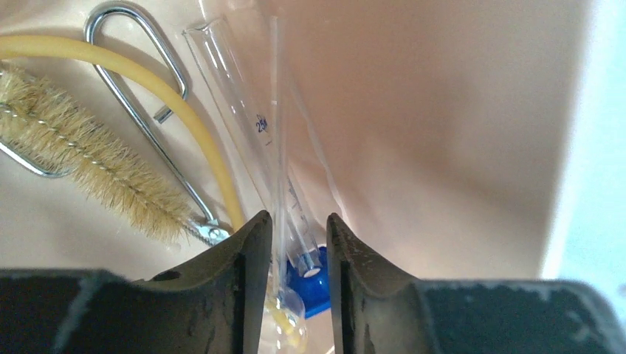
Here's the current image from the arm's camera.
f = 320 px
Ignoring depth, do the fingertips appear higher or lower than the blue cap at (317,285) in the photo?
Higher.
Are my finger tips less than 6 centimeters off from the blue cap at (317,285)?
No.
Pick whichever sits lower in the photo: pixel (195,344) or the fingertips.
Pixel (195,344).
